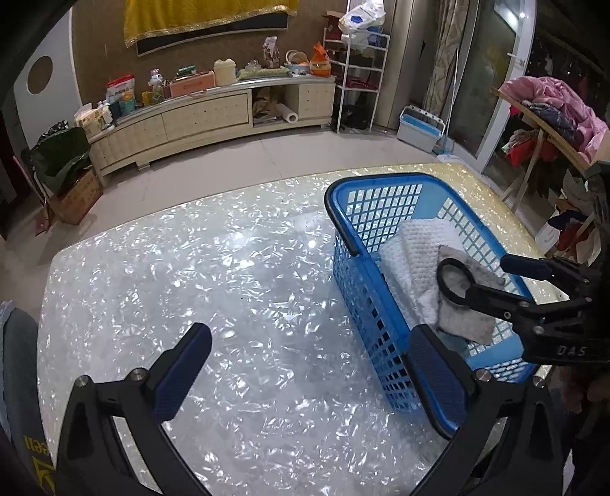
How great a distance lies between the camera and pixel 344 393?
8.70 inches

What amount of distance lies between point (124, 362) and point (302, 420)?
0.765 ft

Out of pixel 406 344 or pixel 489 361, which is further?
pixel 489 361

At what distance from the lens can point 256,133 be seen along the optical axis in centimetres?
133.7

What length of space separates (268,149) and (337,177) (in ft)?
3.319

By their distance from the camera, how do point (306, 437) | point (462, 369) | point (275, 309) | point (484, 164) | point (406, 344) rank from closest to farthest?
point (462, 369) < point (406, 344) < point (306, 437) < point (275, 309) < point (484, 164)

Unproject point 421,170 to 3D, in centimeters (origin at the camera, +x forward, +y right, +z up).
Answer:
(50.2, 28.1, 21.0)

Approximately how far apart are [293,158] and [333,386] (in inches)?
48.32

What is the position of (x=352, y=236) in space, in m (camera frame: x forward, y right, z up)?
(0.184, 0.035, 0.015)

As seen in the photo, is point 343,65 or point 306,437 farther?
point 343,65

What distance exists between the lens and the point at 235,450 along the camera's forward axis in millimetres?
172

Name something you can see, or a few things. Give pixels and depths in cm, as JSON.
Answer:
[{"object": "pearly bench", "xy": [228, 275], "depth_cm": 30.0}]

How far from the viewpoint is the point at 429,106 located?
1384mm

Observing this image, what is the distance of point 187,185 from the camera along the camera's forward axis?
1.055 m

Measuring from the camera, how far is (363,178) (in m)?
0.233

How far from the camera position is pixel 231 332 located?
0.254 metres

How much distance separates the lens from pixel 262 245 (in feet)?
1.093

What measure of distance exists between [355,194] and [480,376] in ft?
0.686
